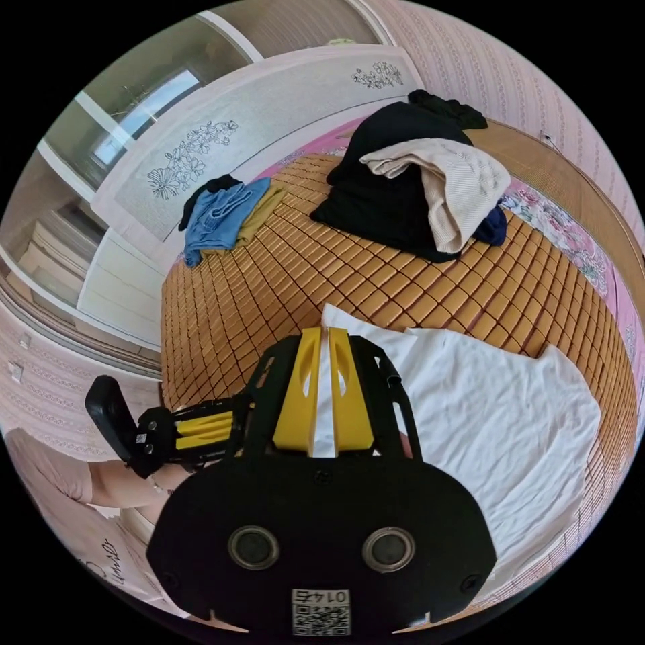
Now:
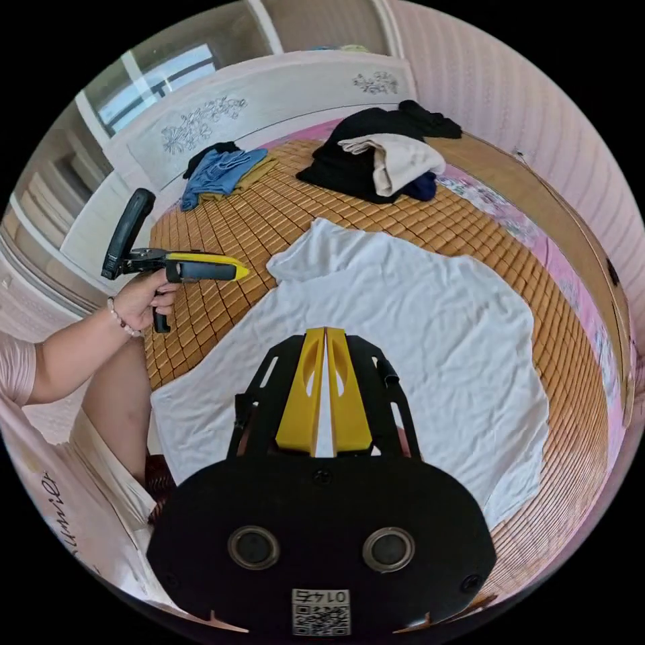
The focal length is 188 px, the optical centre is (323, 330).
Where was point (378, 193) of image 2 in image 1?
[440, 248]
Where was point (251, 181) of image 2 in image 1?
[256, 226]
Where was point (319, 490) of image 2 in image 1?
on the gripper
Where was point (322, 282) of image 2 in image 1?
hidden
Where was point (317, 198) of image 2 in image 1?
[344, 256]
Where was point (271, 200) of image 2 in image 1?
[283, 259]
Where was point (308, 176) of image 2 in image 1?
[326, 215]
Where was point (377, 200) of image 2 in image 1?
[435, 257]
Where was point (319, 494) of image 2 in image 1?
on the gripper
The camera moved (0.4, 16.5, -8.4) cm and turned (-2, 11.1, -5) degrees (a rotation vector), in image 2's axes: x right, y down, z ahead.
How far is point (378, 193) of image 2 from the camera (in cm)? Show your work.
In image 1: (440, 248)
Lens distortion: too large to triangulate
Depth by eye: about 29.2 cm
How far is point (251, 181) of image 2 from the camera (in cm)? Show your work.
In image 1: (256, 226)
Lens distortion: too large to triangulate
Depth by eye: about 43.0 cm
